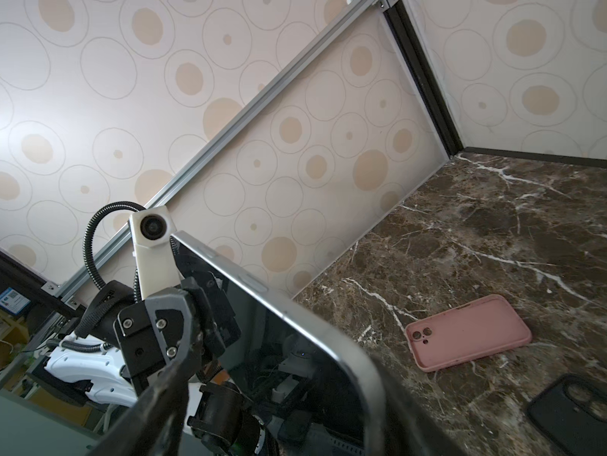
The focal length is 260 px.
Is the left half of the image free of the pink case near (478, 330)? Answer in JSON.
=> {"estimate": "yes"}
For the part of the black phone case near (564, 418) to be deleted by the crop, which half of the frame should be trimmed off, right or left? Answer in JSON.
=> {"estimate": "right"}
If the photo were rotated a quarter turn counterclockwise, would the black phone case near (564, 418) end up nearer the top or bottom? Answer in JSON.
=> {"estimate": "top"}
